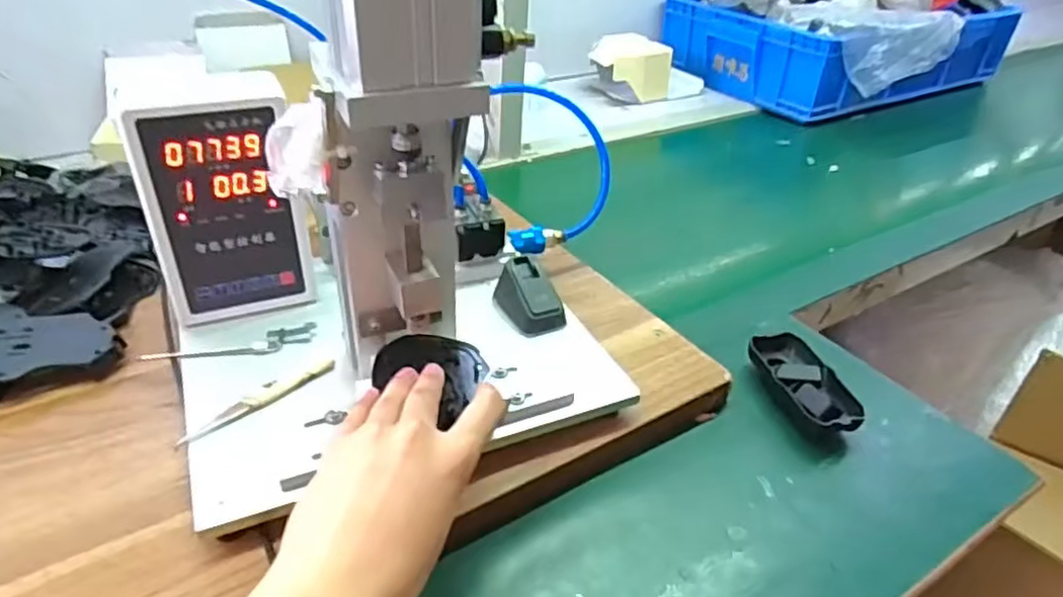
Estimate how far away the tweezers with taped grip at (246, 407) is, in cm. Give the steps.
Edges: (177, 442), (335, 363)
Real size ≈ 12.4 cm
Size in the image = √((335 - 177)² + (442 - 363)²) = 177 px
Focal length ≈ 680 px
Depth = focal length × real size / size in the image = 680 × 12.4 / 177 = 47.6 cm
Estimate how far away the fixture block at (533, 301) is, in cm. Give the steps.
Edges: (507, 260), (562, 328)
Real size ≈ 7.3 cm
Size in the image = √((562 - 507)² + (328 - 260)²) = 87 px
Depth = focal length × real size / size in the image = 680 × 7.3 / 87 = 57.1 cm
